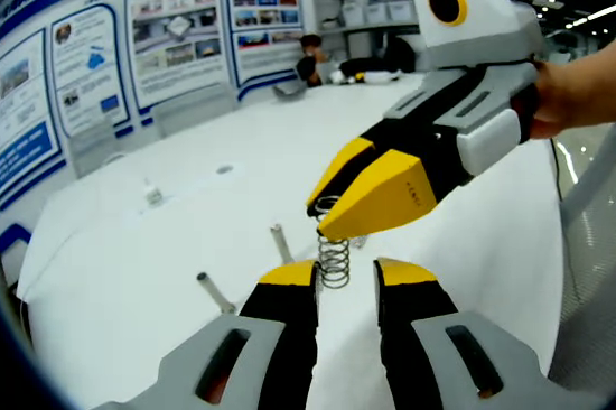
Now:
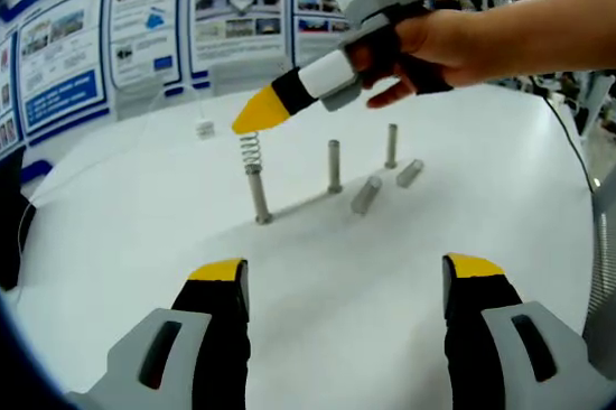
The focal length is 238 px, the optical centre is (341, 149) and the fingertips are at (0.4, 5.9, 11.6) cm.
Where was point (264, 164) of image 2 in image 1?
[211, 244]
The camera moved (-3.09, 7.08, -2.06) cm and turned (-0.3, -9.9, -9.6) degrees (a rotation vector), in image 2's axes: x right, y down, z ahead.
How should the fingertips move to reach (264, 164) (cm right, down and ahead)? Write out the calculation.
Match in image 1: (211, 244)
Lens distortion: too large to triangulate
Depth: about 32.4 cm
Right of the camera: about -10.8 cm
Down from the camera: about 2.1 cm
Offset = (right, down, depth) - fingertips = (-10.8, 2.1, 32.4) - (0.4, 5.9, 11.6) = (-11.2, -3.8, 20.8) cm
Between the fingers? no
